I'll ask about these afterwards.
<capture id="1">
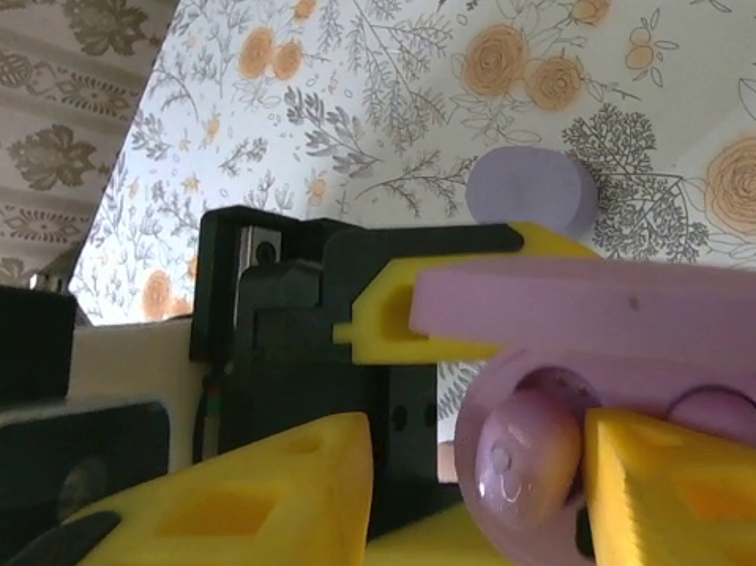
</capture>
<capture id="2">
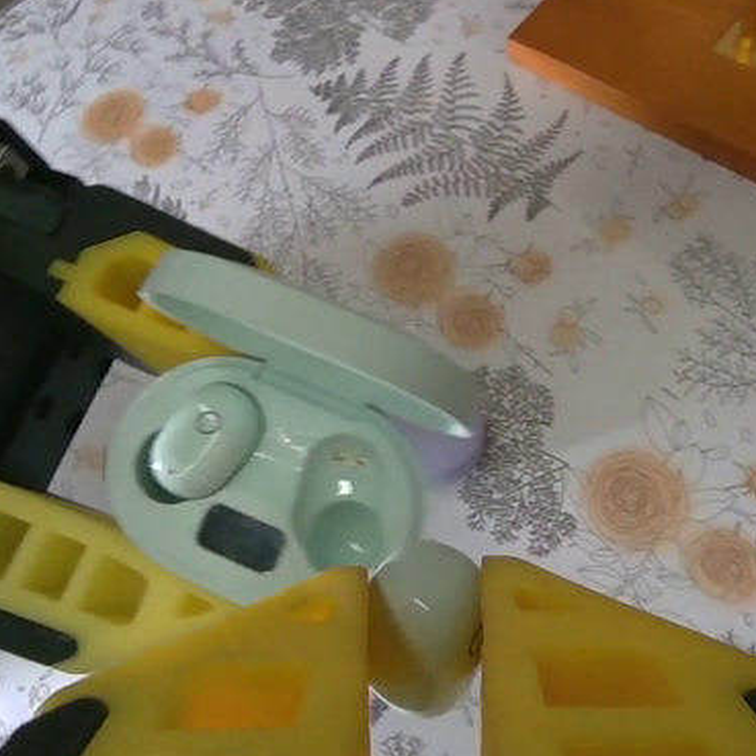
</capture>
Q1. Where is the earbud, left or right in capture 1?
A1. Right.

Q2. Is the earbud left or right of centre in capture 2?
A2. Left.

